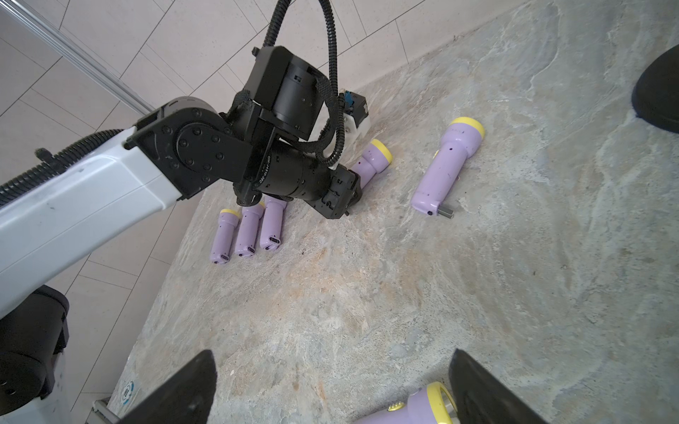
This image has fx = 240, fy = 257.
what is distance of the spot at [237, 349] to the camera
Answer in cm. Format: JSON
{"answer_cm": 40.3}
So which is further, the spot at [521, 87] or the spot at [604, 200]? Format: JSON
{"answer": "spot at [521, 87]"}
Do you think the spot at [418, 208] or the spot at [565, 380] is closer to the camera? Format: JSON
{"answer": "spot at [565, 380]"}
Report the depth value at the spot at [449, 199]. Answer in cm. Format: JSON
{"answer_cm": 31.4}
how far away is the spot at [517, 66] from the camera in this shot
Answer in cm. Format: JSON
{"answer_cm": 34.5}
